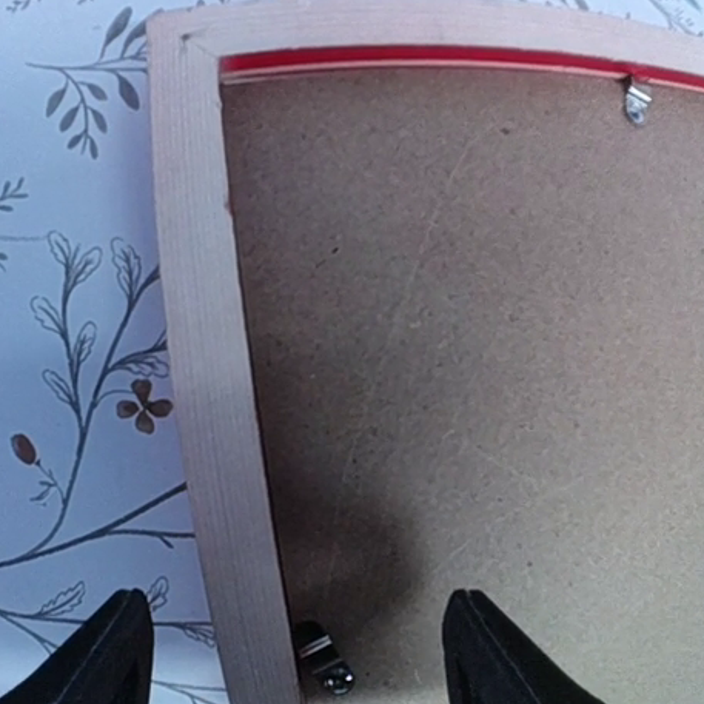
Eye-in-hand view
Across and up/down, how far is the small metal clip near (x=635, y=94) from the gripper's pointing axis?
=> right by 0.099 m and up by 0.104 m
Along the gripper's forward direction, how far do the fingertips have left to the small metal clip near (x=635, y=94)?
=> approximately 0.080 m
